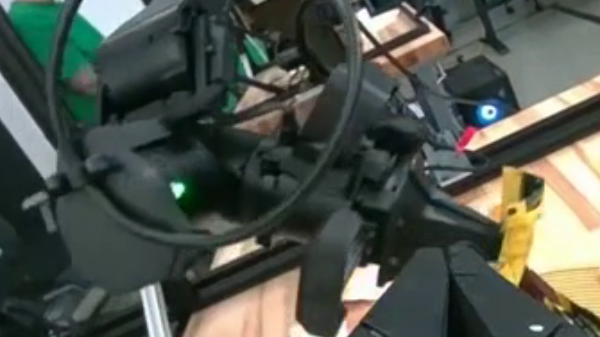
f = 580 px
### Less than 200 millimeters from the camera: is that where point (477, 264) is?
yes

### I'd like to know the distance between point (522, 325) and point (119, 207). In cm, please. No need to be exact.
Around 24 centimeters.

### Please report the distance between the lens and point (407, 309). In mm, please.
77 millimeters, roughly.

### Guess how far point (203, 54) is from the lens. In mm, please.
About 338 millimeters from the camera.

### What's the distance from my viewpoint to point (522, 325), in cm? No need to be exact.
Its depth is about 7 centimeters.

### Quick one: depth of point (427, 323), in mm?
73 millimeters.

